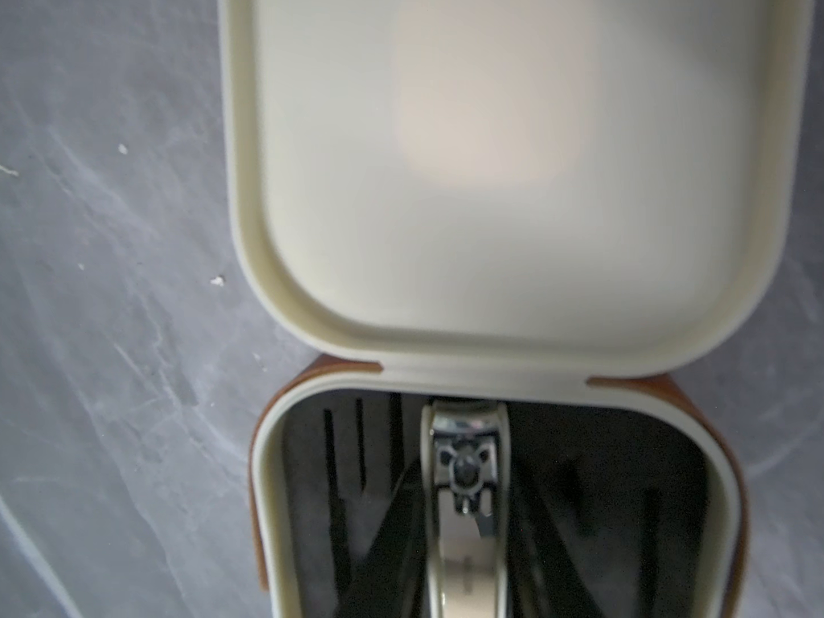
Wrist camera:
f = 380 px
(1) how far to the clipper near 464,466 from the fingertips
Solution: 0.023 m
